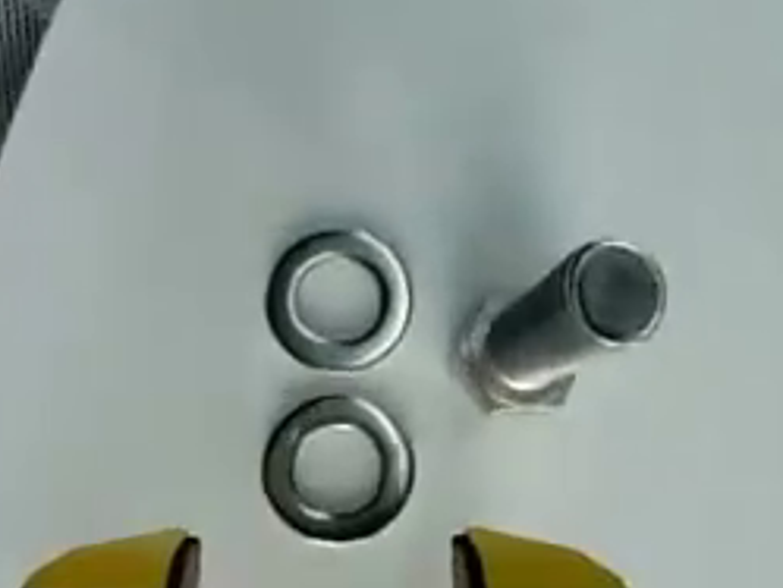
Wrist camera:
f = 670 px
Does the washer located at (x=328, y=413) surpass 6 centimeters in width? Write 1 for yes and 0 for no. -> 0
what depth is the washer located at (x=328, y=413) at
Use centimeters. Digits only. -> 15.6
